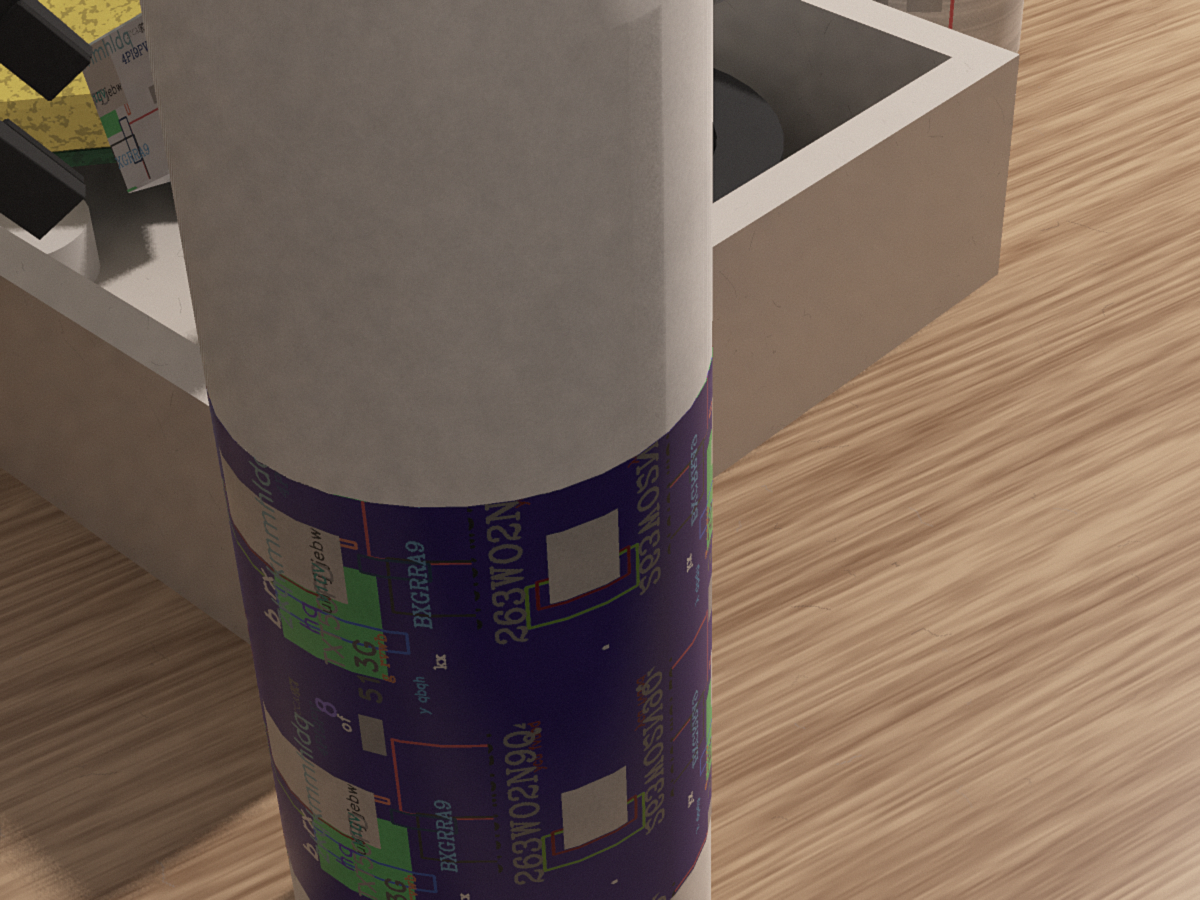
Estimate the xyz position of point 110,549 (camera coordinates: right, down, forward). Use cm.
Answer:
(-13.0, 2.6, 58.2)

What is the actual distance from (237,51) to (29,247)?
0.894 ft

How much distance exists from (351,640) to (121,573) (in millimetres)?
220

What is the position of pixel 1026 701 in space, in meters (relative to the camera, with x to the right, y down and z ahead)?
(0.103, 0.060, 0.528)

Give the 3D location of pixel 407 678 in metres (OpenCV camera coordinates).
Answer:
(-0.033, 0.039, 0.372)

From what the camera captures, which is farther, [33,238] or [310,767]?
[33,238]

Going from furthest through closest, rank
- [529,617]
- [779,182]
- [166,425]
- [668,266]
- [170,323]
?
[170,323] → [779,182] → [166,425] → [529,617] → [668,266]

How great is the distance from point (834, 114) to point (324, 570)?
1.151ft

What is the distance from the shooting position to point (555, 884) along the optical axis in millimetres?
406

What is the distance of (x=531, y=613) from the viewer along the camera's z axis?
364mm

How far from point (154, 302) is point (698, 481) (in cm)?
33.1

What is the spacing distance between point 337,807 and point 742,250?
0.708ft

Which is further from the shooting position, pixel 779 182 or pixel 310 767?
pixel 779 182

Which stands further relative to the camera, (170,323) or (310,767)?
(170,323)

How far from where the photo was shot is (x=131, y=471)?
1.812ft

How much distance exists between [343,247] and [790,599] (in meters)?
0.263

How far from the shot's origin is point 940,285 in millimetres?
649

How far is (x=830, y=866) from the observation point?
0.489 meters

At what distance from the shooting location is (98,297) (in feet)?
1.779

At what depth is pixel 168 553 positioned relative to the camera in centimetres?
56.0

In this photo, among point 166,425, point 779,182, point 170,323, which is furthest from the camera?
point 170,323

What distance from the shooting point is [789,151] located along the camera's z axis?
0.692 meters

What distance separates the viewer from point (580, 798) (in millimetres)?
395
